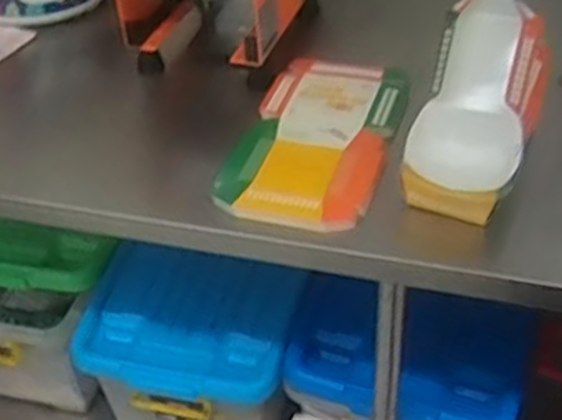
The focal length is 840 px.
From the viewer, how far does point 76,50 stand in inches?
51.52

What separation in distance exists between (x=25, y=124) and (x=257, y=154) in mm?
420

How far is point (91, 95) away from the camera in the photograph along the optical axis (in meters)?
1.279

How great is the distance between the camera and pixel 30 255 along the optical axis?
1502 mm

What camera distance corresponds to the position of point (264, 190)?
3.110 ft

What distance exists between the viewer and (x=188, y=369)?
1.330m

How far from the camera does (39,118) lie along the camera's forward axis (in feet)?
4.159

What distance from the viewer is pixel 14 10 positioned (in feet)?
4.331

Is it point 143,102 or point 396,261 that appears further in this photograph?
point 143,102

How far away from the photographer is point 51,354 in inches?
56.87

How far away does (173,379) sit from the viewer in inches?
51.84

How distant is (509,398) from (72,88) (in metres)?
0.816

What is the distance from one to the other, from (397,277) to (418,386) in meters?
0.387

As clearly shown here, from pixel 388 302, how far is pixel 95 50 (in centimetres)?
61.8

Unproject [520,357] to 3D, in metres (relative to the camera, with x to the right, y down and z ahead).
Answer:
(0.355, 0.220, 1.253)

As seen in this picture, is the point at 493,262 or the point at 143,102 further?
the point at 143,102

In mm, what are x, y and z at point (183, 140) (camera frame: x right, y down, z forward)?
(-142, -100, 1214)

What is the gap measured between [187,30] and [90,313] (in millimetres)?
505

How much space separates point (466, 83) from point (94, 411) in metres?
0.948

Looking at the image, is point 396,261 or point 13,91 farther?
point 13,91

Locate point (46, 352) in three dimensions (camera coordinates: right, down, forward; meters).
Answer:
(-0.406, 0.246, 1.433)
